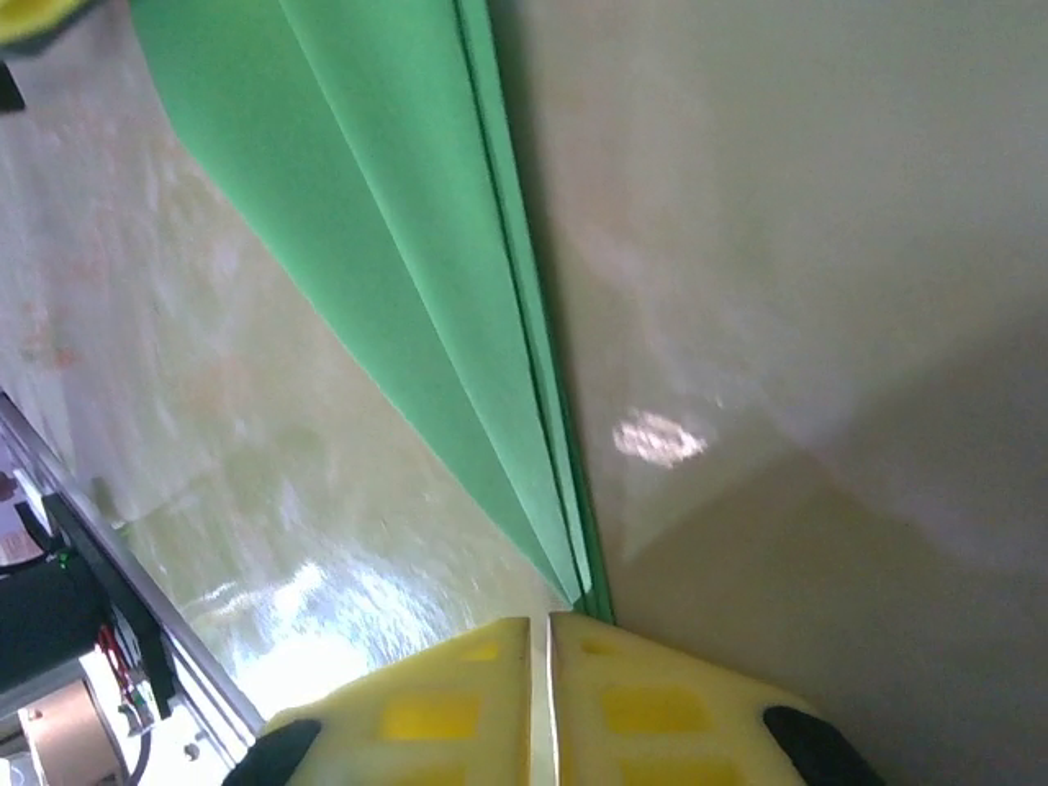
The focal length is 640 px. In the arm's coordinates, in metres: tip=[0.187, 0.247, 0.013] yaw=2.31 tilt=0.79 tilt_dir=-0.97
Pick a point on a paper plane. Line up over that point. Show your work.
Paper plane: pixel (377, 246)
Spot straight below the gripper: (552, 634)
Gap right in the image: about -0.034 m
Gap up in the image: about 0.055 m
Image right, in the arm's axes = (cos(yaw), sin(yaw)) = (cos(2.31), sin(2.31)) = (-0.674, 0.739)
Image up, in the arm's axes = (-sin(yaw), cos(yaw)) = (-0.739, -0.674)
Move = gap right * image right + gap up * image up = -0.034 * (-0.674, 0.739) + 0.055 * (-0.739, -0.674) = (-0.018, -0.062) m
Goal = tip + move = (0.187, 0.247) + (-0.018, -0.062) = (0.169, 0.185) m
Distance to move = sqrt((-0.018)^2 + (-0.062)^2) = 0.065 m
Lined up before the move (within 0.02 m)? 0.065 >= 0.02, so no
